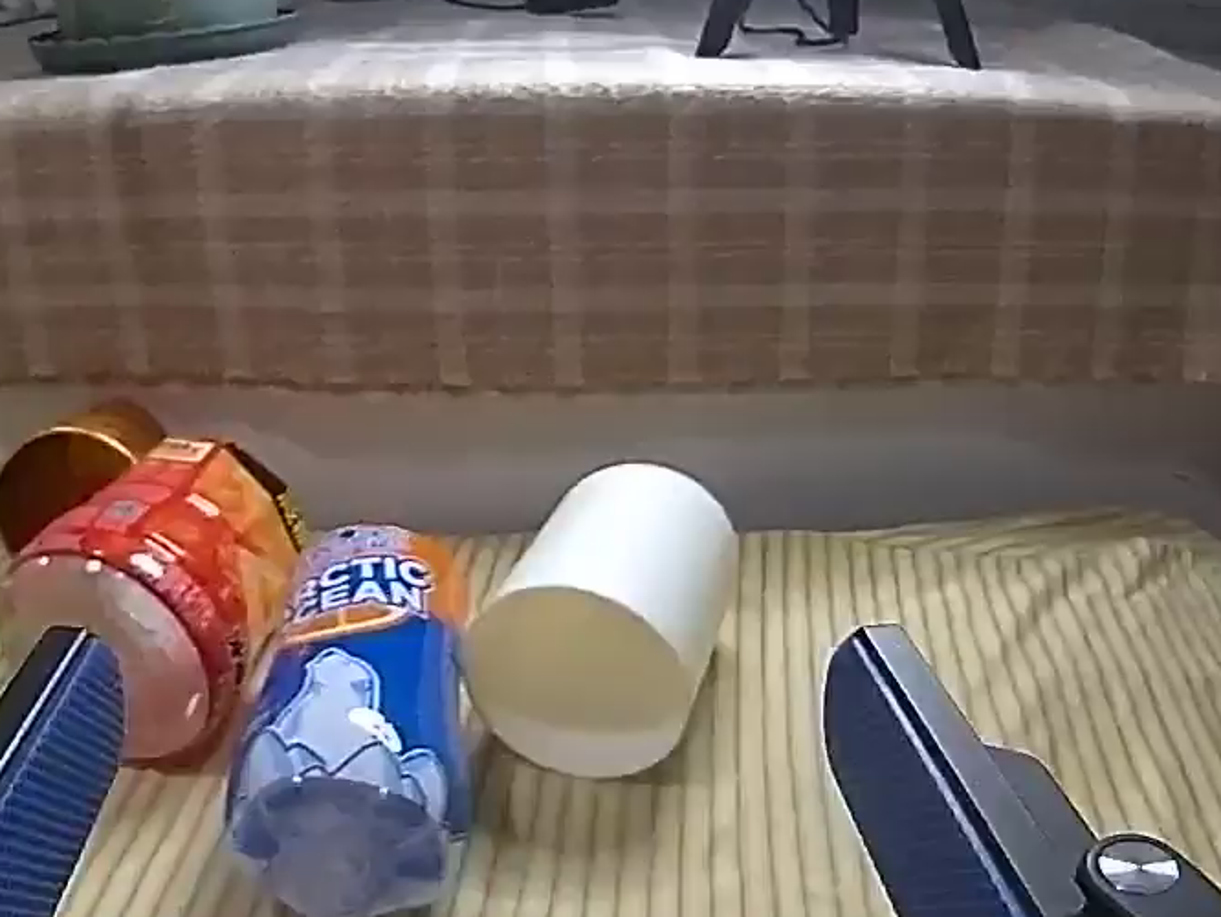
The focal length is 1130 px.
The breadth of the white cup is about 2.6 inches.
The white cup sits 12.7 inches from the camera.
